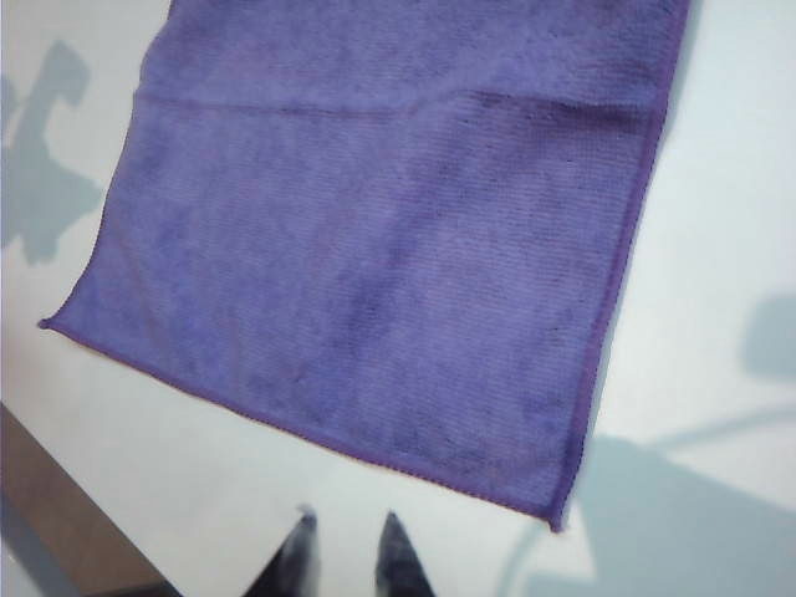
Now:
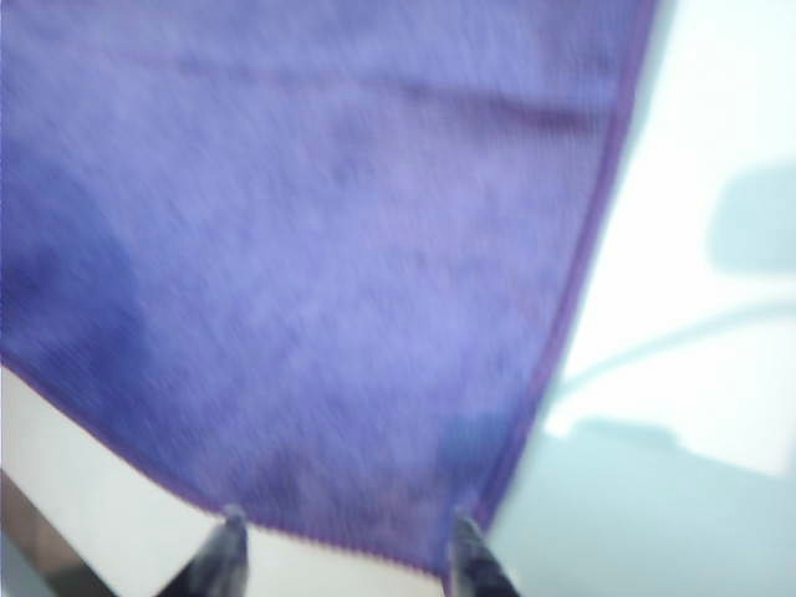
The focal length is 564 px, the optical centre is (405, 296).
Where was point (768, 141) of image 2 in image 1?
[748, 188]
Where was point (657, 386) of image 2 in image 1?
[669, 370]
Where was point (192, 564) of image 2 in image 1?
on the gripper
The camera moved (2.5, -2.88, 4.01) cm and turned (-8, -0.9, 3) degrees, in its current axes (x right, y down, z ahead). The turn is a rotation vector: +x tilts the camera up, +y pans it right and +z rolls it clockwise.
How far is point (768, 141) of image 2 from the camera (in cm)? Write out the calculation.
Match in image 1: (748, 188)
Lens distortion: small
Without the rotation = (748, 188) rotated by (8, 0.9, -3) degrees = (766, 83)
Parallax in y = 83 − 141 = -58 px
Pixels from centre = 83 − 296 = -213 px
Depth = (focal length × move down − pixels from centre × move ahead) / parallax = (564 × (-2.88) − (-213) × 4.01) / (-58) = (-1624.32 − (-854.13)) / (-58) = -770.19 / (-58) = 13.3 cm
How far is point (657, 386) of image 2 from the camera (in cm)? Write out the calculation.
Match in image 1: (669, 370)
Lens distortion: small
Without the rotation = (669, 370) rotated by (8, 0.9, -3) degrees = (680, 277)
Parallax in y = 277 − 386 = -109 px
Pixels from centre = 277 − 296 = -19 px
Depth = (focal length × move down − pixels from centre × move ahead) / parallax = (564 × (-2.88) − (-19) × 4.01) / (-109) = (-1624.32 − (-76.19)) / (-109) = -1548.13 / (-109) = 14.2 cm
